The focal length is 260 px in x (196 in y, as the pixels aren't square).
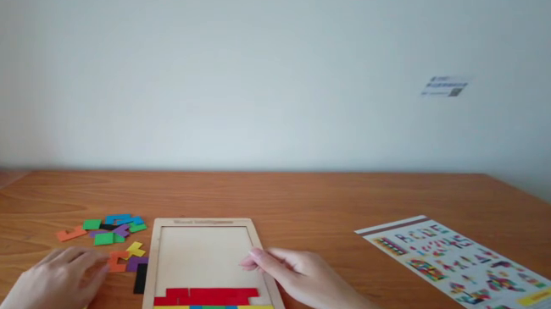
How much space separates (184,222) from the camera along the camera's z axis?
0.437m

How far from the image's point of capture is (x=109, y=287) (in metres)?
0.267

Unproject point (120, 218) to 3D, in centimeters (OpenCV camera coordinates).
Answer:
(-27.3, 14.6, 41.0)

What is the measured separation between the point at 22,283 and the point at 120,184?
1.196 ft

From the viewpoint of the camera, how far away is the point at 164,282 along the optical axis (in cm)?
29.4

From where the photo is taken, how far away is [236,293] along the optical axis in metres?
0.307

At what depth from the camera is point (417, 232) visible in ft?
1.838

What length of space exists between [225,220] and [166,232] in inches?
4.48

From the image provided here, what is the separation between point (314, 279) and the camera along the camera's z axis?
287mm

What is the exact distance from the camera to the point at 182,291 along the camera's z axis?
0.942 ft

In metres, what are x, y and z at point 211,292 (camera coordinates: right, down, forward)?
(-0.073, 0.236, 0.299)

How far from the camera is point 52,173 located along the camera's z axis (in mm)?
527

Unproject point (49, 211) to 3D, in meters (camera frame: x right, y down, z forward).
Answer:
(-0.422, 0.129, 0.390)

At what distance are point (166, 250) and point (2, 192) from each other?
44.4 centimetres

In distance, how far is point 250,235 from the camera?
17.27 inches
